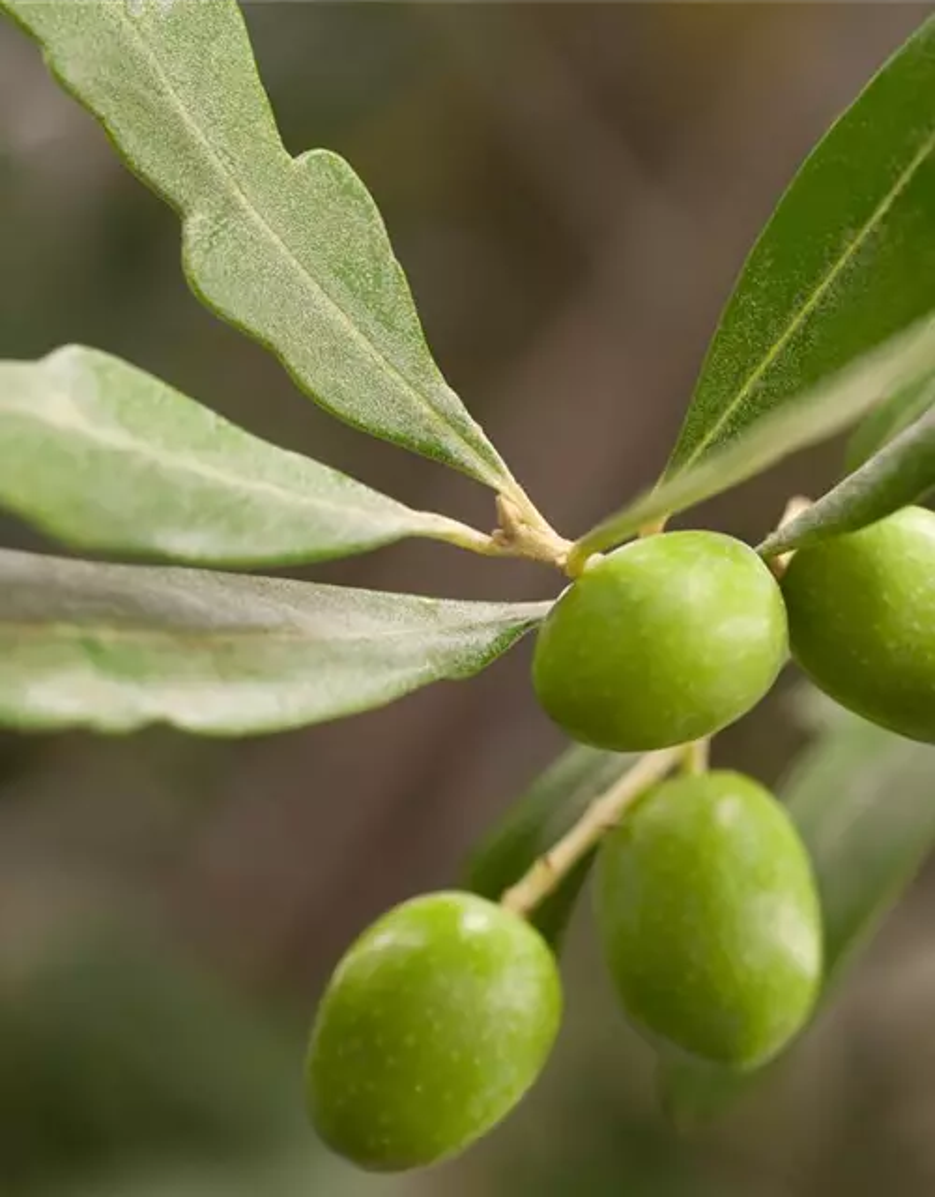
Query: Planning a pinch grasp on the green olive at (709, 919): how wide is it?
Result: 1.5 centimeters
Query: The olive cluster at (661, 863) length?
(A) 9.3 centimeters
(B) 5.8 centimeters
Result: B
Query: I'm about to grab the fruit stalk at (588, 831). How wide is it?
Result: 0.2 centimeters
